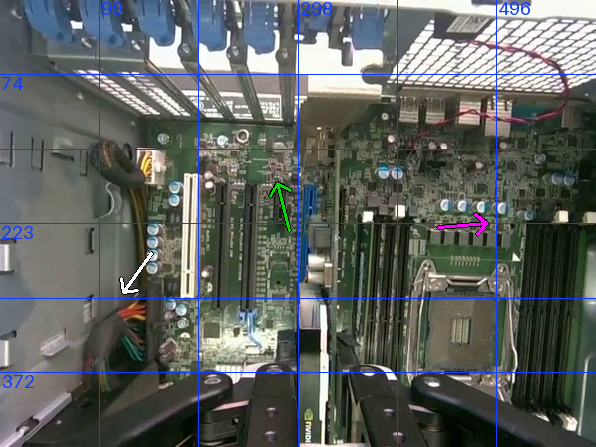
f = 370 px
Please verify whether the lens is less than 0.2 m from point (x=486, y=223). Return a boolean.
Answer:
false
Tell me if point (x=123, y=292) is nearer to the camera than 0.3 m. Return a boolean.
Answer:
true
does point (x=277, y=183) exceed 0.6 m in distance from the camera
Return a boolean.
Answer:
false
